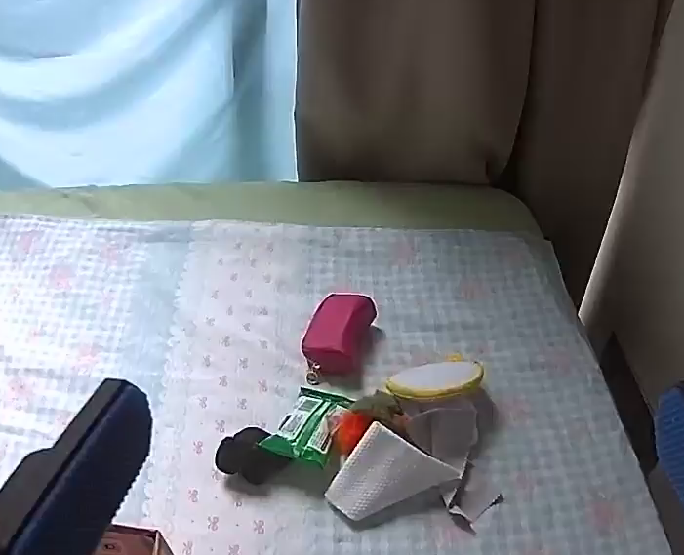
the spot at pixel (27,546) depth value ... 7.2 centimetres
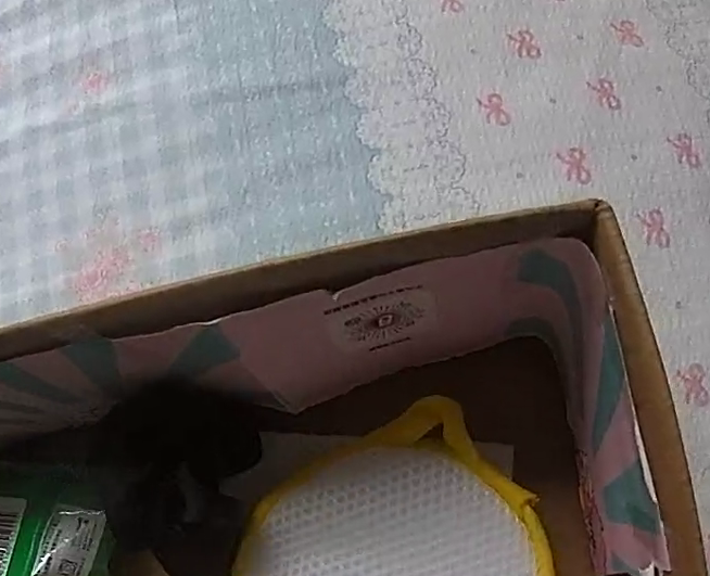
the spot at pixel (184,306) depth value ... 16.2 centimetres
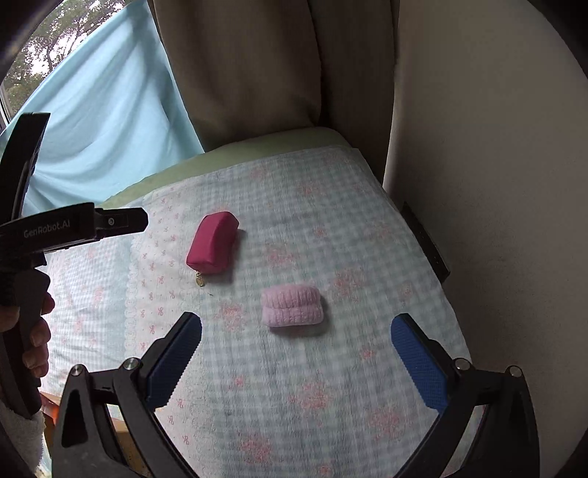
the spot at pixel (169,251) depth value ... 39.2 centimetres
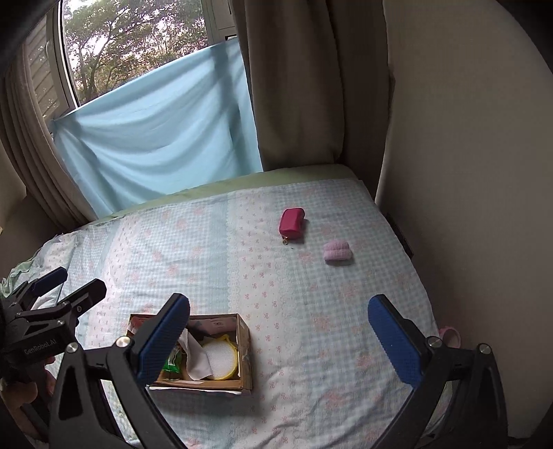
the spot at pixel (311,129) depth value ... 78.2 centimetres
